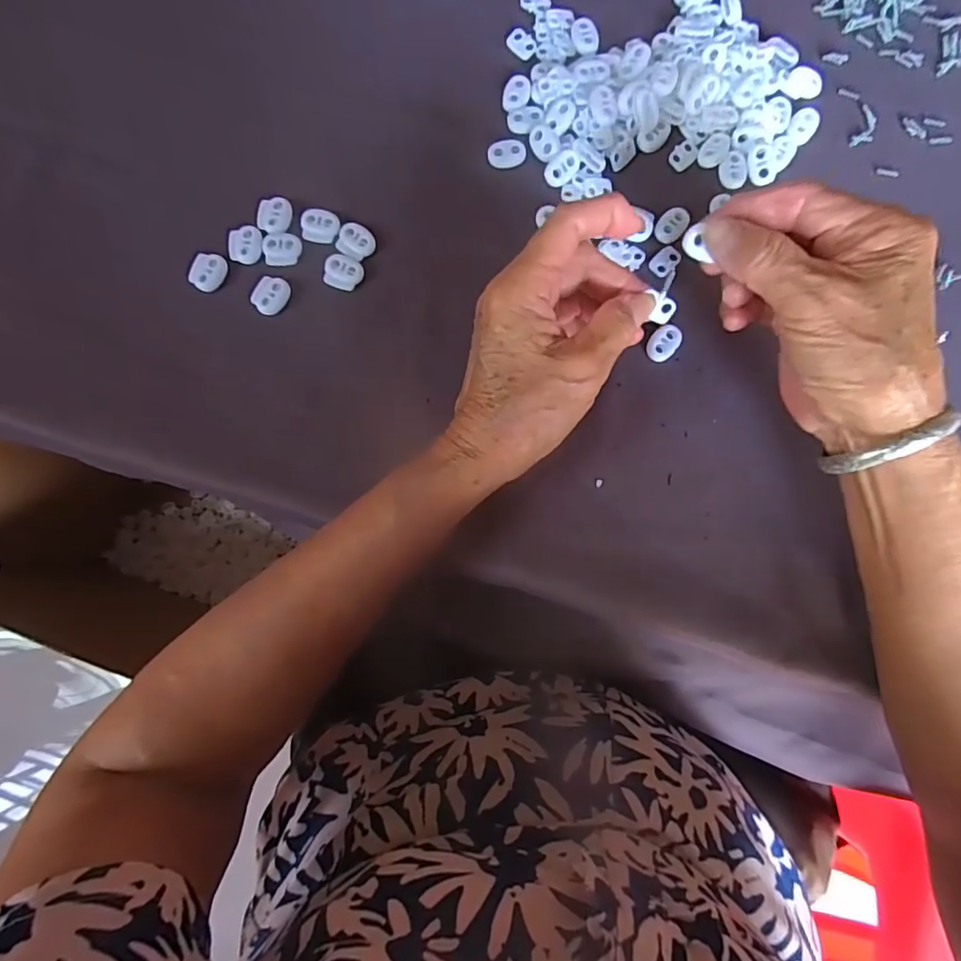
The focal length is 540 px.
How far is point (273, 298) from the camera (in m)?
0.310
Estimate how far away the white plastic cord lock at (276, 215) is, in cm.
31.8
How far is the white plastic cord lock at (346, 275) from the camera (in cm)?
31.2
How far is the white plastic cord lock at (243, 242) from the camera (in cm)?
31.6
